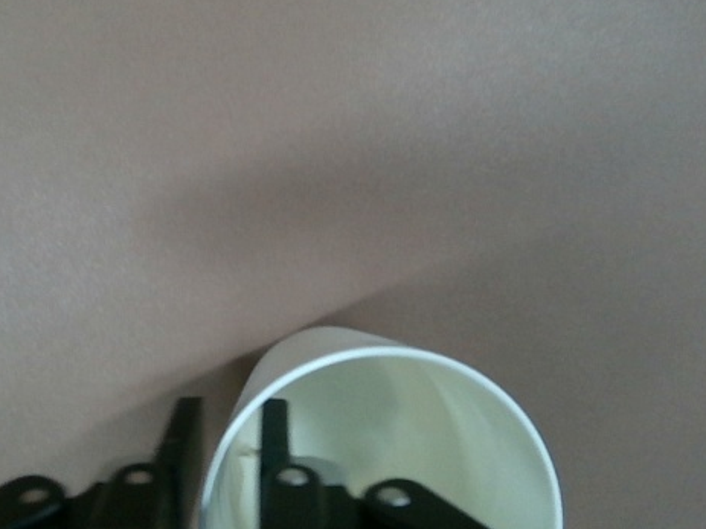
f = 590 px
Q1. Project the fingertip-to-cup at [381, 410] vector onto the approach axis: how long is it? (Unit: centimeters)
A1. 3.0

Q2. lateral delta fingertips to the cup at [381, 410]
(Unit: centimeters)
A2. 4.8 right

